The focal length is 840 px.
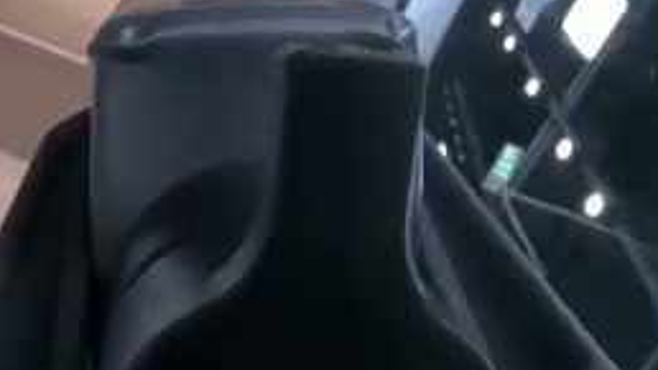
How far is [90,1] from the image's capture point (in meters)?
0.844

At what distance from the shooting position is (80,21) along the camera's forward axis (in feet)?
2.798

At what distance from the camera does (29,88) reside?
85.5cm

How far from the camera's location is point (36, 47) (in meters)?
0.837
